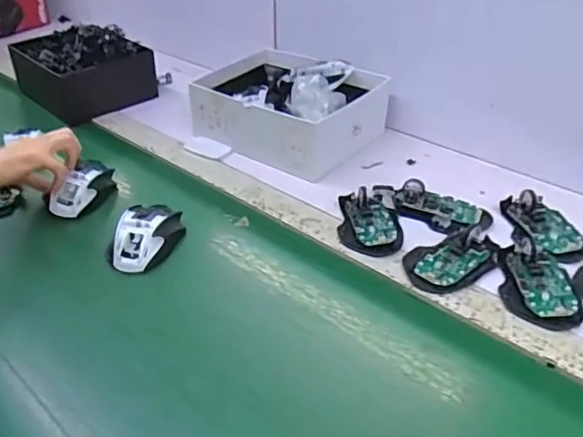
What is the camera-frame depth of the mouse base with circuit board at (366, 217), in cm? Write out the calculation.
Opposite edges: (363, 186), (363, 254)
Real size across the view ≈ 8.2 cm
Size in pixels = 254 − 186 = 68 px
Focal length ≈ 550 px
Distance from the camera = focal length × real size ÷ size in pixels = 550 × 8.2 ÷ 68 = 66.3 cm
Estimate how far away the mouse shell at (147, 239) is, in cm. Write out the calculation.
Opposite edges: (113, 235), (185, 235)
Real size across the view ≈ 8.6 cm
Size in pixels = 185 − 113 = 72 px
Distance from the camera = focal length × real size ÷ size in pixels = 550 × 8.6 ÷ 72 = 65.7 cm
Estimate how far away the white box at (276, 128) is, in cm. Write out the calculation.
Opposite edges: (188, 84), (384, 130)
Real size across the view ≈ 30.6 cm
Size in pixels = √((384 − 188)² + (130 − 84)²) = 201 px
Distance from the camera = focal length × real size ÷ size in pixels = 550 × 30.6 ÷ 201 = 83.7 cm
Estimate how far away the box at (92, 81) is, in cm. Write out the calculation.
Opposite edges: (21, 91), (153, 51)
Real size across the view ≈ 25.6 cm
Size in pixels = √((153 − 21)² + (91 − 51)²) = 138 px
Distance from the camera = focal length × real size ÷ size in pixels = 550 × 25.6 ÷ 138 = 102.0 cm
